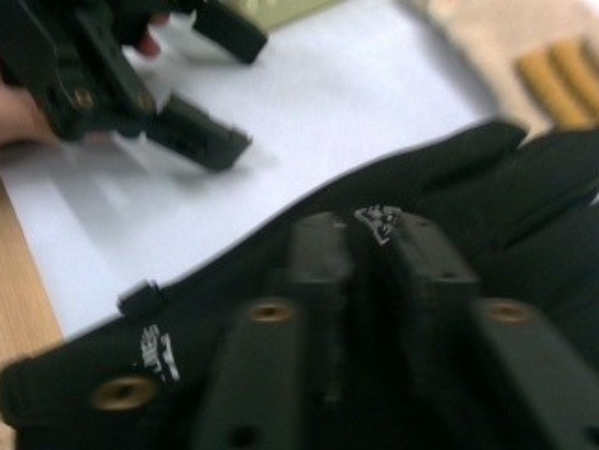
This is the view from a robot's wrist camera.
does the beige glove located at (534, 45) sit further than 300 mm away from the lens
Reply YES or NO.
=> NO.
I want the one farther from the camera, the black glove located at (496, 179) or point (289, 158).
=> Point (289, 158).
Tell which is farther away: point (186, 188) or point (455, 60).
=> Point (455, 60).
